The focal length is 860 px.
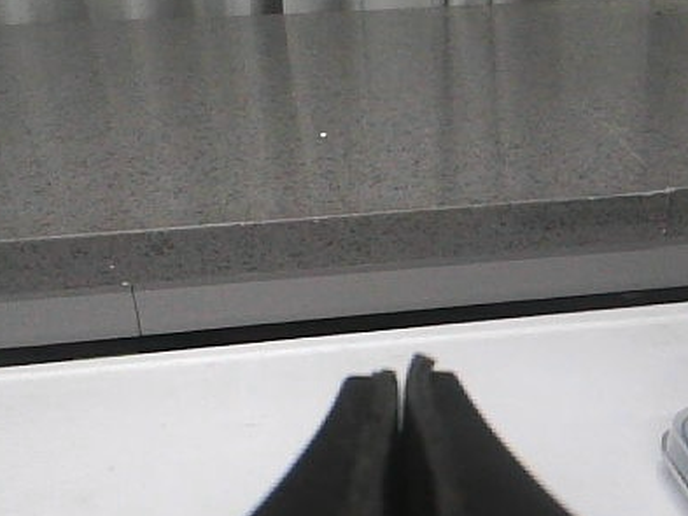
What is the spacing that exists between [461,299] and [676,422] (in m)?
0.191

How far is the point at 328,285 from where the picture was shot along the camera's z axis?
0.595m

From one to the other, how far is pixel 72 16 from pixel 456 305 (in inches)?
28.38

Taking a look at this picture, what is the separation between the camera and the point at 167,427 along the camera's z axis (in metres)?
0.531

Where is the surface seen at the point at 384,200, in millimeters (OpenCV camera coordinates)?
(27, -39, 581)

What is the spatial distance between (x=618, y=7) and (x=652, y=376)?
0.678 meters

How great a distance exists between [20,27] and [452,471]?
3.590 feet

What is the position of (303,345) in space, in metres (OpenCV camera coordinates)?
(-0.028, 0.061, 0.601)

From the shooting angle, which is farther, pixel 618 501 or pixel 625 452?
pixel 625 452

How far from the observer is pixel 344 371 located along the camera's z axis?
1.869 feet

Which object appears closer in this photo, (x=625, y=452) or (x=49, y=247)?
(x=625, y=452)

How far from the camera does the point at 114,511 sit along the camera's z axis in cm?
47.4

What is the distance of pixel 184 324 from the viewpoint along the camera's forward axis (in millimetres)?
599

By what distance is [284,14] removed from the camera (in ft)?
3.595

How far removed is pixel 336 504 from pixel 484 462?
1.8 centimetres

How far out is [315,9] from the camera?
1.112 m

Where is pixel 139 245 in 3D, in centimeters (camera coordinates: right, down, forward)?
(-13.1, -0.8, 56.0)

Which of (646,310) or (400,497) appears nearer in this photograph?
(400,497)

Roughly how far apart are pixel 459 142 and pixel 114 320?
0.951 ft

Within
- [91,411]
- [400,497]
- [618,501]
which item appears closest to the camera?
[400,497]

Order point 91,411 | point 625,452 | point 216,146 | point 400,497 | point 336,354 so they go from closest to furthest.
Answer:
point 400,497
point 625,452
point 91,411
point 336,354
point 216,146

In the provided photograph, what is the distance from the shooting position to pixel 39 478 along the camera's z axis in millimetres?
499

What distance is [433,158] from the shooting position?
2.113ft
